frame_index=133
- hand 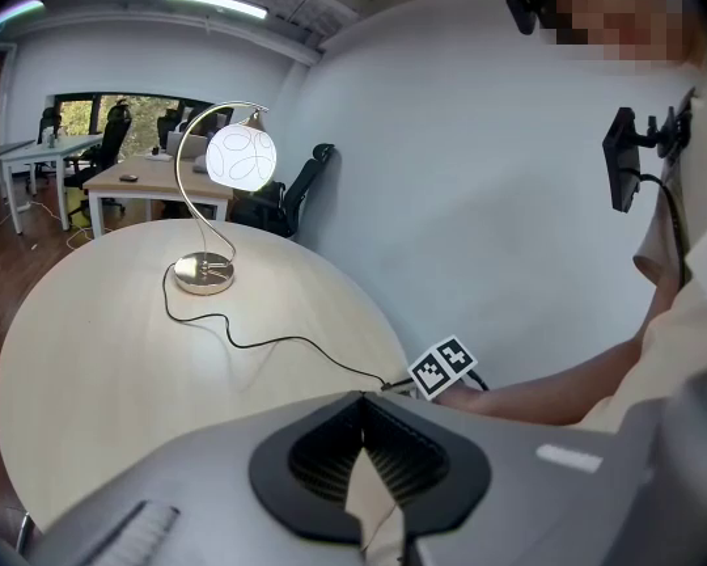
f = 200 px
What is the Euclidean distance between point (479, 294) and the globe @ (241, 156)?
0.840 m
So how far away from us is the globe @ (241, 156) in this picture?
0.281 m
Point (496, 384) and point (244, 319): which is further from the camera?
Point (496, 384)
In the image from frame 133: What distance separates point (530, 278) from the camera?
0.560 m
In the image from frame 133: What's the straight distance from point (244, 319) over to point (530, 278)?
0.886 m
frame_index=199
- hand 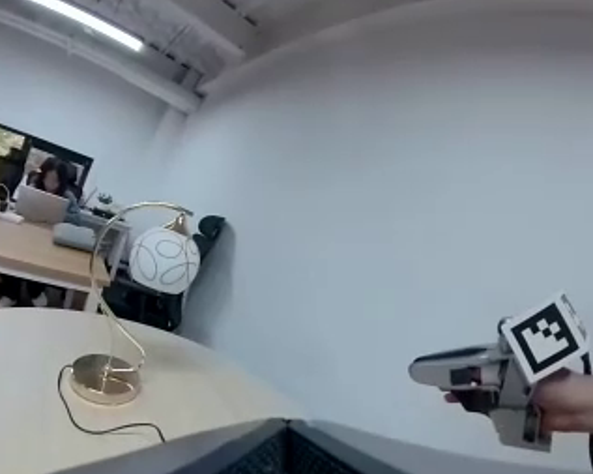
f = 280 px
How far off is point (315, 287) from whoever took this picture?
1.247 m
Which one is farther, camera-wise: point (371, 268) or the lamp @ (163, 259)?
Point (371, 268)
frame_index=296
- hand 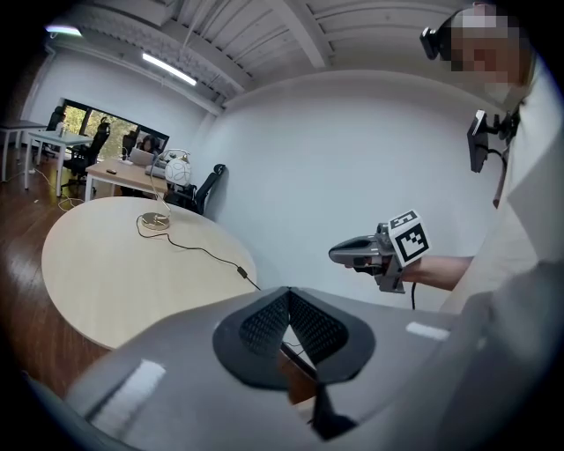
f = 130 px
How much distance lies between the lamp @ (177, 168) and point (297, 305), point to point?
0.692 m
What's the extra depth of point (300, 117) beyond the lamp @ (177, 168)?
0.693 m
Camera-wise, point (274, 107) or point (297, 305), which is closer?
Point (297, 305)
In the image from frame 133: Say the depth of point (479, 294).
0.699 m
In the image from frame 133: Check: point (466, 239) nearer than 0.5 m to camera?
Nope
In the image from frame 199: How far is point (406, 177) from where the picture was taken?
1.151 m
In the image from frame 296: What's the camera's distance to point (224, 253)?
0.674 m
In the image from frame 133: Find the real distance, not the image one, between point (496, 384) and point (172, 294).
1.062 m
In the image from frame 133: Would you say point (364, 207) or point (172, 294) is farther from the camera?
Point (364, 207)
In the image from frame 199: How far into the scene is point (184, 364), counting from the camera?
0.697 m
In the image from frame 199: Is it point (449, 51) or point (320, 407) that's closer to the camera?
Point (320, 407)
